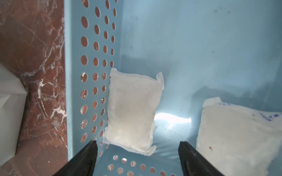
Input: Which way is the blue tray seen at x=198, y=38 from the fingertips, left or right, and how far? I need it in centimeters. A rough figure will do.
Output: 8 cm right, roughly.
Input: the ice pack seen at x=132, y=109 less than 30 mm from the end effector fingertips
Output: No.
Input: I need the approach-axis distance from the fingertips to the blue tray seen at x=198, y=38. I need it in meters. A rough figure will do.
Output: Still 0.08 m.
